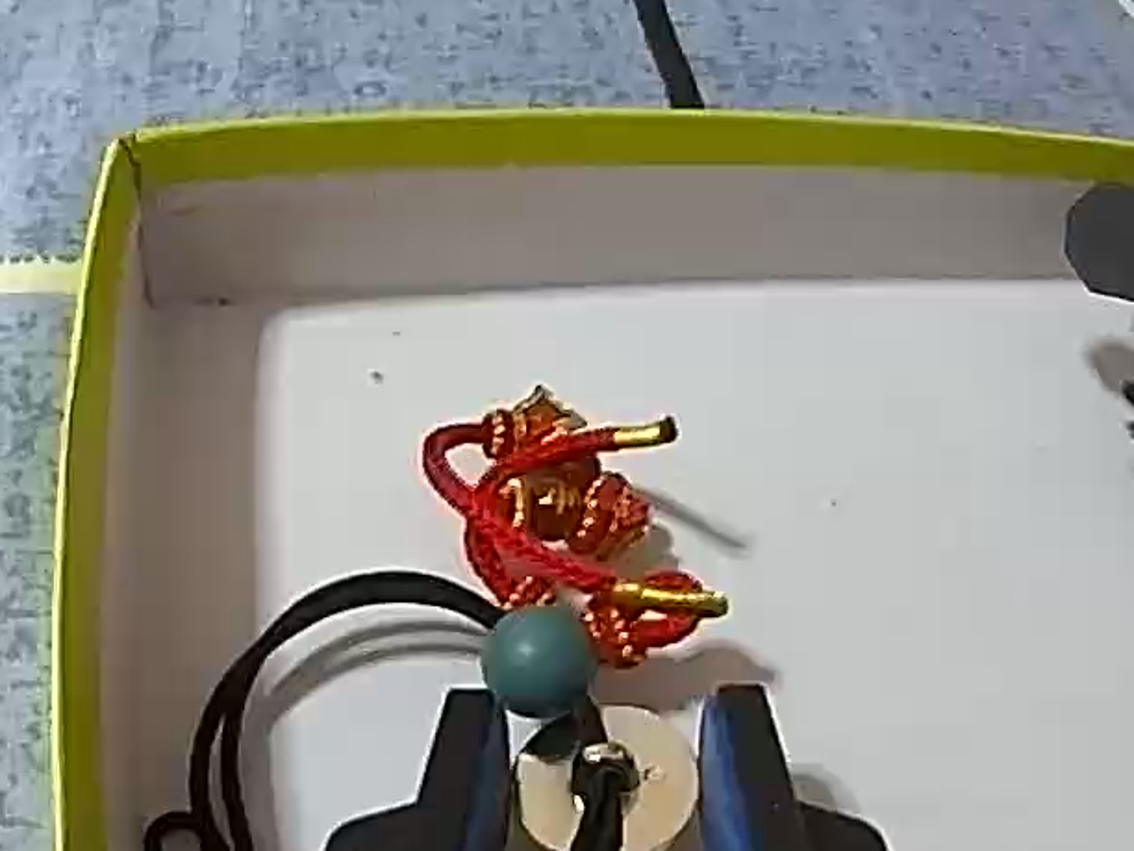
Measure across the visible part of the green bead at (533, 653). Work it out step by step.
Physical size ≈ 1.2 cm
Opposite edges: (515, 611), (561, 717)
Apparent size = √((561 - 515)² + (717 - 611)²) = 116 px
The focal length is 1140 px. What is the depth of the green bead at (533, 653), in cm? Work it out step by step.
Distance from the camera = focal length × physical size / apparent size = 1140 × 1.2 / 116 = 11.8 cm
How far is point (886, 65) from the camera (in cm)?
24.4
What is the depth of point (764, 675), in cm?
15.1
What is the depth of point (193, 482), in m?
0.15
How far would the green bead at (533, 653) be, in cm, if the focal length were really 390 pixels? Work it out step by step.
Distance from the camera = focal length × physical size / apparent size = 390 × 1.2 / 116 = 4.0 cm
